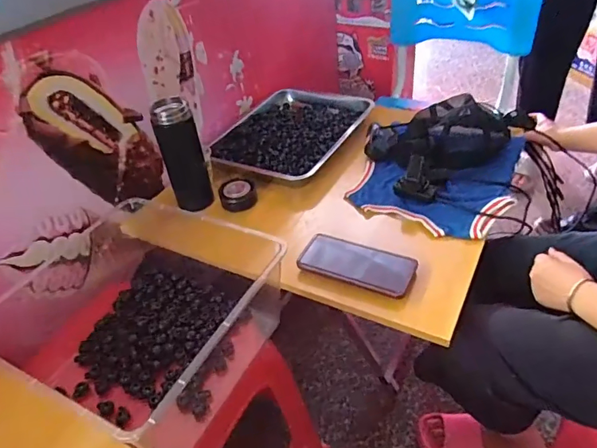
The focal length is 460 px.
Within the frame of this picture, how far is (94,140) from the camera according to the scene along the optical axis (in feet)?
2.47

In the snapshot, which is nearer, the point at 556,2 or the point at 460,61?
the point at 556,2

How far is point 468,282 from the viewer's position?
0.65m

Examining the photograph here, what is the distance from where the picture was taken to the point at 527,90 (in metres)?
1.55

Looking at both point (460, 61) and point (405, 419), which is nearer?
point (405, 419)

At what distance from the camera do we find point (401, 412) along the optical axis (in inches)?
40.73

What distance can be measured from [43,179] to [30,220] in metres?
0.07

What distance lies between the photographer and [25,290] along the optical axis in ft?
2.31

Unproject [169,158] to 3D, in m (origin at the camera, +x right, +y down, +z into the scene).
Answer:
(-0.226, -0.114, 0.800)

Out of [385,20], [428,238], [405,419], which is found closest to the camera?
[428,238]

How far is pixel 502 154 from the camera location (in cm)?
87.3

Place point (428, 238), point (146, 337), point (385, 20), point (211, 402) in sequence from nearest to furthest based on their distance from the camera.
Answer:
point (211, 402), point (146, 337), point (428, 238), point (385, 20)

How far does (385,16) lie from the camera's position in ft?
4.32

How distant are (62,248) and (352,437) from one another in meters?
0.71

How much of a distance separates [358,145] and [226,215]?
0.998 feet

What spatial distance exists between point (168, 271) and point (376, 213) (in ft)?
1.20

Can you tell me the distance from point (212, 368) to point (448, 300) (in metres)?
0.34

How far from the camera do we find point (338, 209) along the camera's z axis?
82.3cm

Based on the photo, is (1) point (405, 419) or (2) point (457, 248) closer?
(2) point (457, 248)

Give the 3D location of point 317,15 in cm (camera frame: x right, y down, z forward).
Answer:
(6.1, -66.1, 144.0)

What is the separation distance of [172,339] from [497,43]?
109.3 cm

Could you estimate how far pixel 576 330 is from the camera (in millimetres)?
622

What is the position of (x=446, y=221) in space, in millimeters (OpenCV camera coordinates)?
(240, -4, 741)
